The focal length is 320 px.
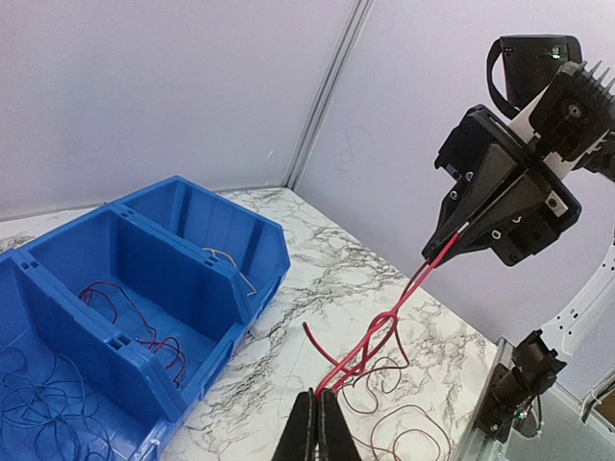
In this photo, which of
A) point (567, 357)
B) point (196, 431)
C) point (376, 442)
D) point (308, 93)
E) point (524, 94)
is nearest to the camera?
point (524, 94)

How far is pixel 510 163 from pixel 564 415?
2.191 ft

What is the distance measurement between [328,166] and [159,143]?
46.8 cm

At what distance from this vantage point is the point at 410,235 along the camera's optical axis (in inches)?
30.54

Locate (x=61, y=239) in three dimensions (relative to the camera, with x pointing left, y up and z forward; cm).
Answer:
(28.9, -0.3, 29.6)

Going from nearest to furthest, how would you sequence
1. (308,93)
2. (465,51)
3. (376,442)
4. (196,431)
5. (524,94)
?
(524,94) → (196,431) → (376,442) → (465,51) → (308,93)

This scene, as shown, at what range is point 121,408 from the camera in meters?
0.259

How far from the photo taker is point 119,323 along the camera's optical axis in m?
0.351

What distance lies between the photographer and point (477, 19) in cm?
56.3

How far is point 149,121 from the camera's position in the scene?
54.8 centimetres

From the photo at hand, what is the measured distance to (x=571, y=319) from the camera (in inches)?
14.63

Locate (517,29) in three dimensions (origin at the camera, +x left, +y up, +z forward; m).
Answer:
(-0.447, 0.456, 0.513)

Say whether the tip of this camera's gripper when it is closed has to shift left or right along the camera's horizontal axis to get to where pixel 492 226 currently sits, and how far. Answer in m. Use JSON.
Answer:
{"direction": "right", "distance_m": 0.095}

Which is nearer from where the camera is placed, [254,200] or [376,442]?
[376,442]

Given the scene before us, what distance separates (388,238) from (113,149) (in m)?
0.664

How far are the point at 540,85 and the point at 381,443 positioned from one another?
41.3 centimetres

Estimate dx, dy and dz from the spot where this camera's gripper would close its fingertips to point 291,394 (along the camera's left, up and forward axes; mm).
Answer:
(28, -142, 278)

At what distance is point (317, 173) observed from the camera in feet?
3.037

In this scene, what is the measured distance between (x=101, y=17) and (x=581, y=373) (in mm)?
1167

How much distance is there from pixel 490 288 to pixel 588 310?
0.320 meters

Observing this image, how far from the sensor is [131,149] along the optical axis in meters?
0.550

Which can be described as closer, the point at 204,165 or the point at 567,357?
the point at 567,357

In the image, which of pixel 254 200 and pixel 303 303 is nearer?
pixel 303 303

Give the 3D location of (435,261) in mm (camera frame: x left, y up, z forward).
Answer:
(-63, -13, 159)

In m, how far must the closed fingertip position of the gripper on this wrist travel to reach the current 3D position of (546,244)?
0.184

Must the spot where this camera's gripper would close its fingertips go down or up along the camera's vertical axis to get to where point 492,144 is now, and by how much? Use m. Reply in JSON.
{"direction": "up", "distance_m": 0.108}

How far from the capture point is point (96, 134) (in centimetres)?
47.9
